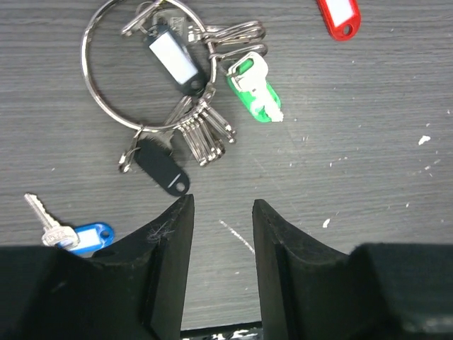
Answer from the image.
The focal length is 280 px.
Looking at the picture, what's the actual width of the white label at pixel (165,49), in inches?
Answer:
0.6 inches
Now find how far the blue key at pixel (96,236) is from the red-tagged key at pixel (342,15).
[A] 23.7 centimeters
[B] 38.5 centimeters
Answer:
[A]
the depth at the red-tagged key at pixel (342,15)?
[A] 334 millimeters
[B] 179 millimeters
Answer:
[B]
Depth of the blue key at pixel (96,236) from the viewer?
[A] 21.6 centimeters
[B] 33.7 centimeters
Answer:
[A]
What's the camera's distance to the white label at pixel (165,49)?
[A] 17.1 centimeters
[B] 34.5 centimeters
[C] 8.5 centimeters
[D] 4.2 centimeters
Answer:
[A]
